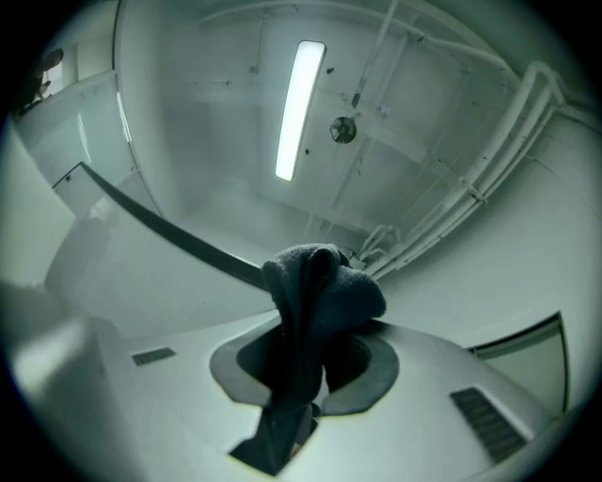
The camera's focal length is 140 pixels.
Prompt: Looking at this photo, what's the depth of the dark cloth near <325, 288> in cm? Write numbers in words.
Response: eight centimetres

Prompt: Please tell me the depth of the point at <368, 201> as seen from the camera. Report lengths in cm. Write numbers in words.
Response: two hundred nine centimetres

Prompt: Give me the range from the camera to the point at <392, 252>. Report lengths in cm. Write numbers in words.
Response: one hundred forty-nine centimetres

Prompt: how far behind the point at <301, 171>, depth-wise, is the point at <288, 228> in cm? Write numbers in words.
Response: forty-four centimetres

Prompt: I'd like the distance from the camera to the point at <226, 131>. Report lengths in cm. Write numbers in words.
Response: one hundred eighty-one centimetres

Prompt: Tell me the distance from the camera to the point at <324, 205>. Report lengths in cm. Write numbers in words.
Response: two hundred forty-two centimetres

